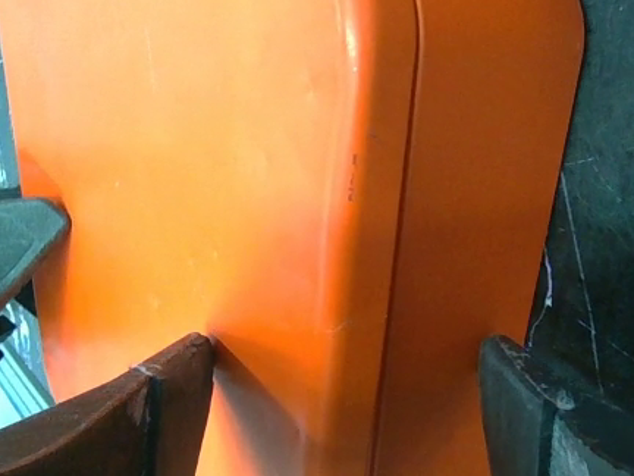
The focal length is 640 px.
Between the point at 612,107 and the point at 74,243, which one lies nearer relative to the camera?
the point at 612,107

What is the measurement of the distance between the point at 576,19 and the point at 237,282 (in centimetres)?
9.0

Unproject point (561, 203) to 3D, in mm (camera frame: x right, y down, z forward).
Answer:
(57, -8, 144)

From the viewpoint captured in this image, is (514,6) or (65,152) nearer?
(514,6)

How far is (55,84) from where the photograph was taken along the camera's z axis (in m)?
0.203

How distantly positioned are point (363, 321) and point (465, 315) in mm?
31

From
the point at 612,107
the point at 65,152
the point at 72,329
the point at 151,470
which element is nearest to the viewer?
the point at 151,470

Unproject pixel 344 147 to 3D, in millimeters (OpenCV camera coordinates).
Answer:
(5, -15, 106)

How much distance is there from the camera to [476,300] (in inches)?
5.43

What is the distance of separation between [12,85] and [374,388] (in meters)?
0.180

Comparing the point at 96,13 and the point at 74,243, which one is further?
the point at 74,243

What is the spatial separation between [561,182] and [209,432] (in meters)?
0.105

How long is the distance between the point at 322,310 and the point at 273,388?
0.085ft

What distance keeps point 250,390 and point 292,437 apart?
0.016m

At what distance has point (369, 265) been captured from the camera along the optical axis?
0.374ft

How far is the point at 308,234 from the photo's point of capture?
0.116 metres

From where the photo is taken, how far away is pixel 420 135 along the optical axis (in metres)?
0.112

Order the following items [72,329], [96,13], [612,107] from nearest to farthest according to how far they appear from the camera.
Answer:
[612,107] < [96,13] < [72,329]

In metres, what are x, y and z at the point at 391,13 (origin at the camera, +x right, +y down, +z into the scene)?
(0.012, -0.035, 0.102)

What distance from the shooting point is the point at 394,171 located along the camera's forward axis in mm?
111

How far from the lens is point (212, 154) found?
0.452 feet

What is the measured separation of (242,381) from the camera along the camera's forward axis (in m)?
0.142

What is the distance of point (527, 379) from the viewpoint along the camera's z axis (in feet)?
0.344
